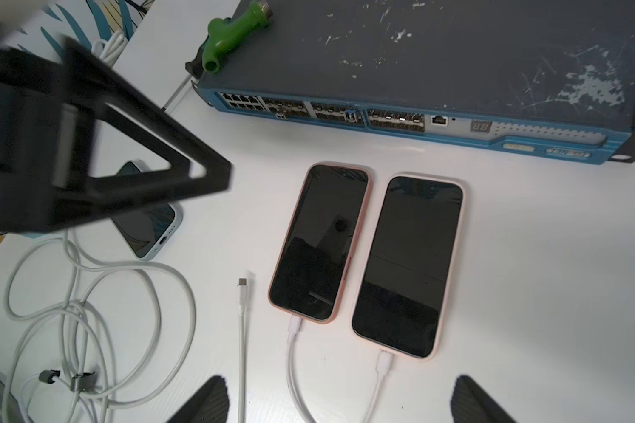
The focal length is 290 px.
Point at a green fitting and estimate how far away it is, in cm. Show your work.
Position in the image: (236, 34)
Edges: (202, 58), (263, 0)
Apparent span = √((263 - 202)² + (58 - 0)²) = 84 px
Physical span ≈ 9.8 cm
Distance = focal length × physical span / apparent span = 290 × 9.8 / 84 = 33.8 cm
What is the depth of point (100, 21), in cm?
56.9
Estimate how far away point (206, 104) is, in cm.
42.0
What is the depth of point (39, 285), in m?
0.408
